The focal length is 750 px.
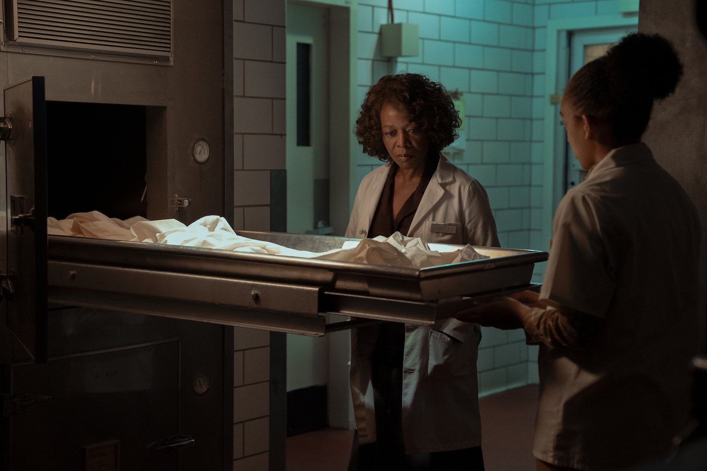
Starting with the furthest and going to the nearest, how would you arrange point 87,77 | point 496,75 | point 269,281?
point 496,75
point 87,77
point 269,281

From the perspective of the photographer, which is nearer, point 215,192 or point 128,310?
point 128,310

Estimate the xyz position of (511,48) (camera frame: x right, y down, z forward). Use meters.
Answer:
(1.12, -1.33, 5.32)

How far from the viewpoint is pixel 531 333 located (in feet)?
5.44

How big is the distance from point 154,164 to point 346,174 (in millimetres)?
1754

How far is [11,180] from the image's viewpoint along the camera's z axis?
210cm

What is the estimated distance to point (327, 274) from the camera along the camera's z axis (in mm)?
1706

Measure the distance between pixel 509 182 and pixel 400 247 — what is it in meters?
3.59

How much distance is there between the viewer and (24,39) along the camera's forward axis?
232 cm

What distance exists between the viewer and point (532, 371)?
5598mm

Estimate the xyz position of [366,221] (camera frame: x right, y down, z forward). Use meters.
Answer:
(0.05, -0.05, 2.74)

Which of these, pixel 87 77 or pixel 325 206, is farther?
pixel 325 206

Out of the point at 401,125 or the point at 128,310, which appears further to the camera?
the point at 401,125

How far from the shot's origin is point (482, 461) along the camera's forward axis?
2.62 metres

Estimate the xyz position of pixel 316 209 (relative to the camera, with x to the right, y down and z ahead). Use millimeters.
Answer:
(-217, -153, 4441)

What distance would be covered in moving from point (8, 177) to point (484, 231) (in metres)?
1.50

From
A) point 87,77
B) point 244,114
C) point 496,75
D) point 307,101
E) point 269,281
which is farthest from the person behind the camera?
point 496,75

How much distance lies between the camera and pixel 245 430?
3.19 meters

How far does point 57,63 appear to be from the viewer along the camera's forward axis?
240 centimetres

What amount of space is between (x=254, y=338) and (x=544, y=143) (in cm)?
312

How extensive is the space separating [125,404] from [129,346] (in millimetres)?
209

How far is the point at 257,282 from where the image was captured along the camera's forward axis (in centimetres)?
179

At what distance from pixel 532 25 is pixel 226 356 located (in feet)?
12.0
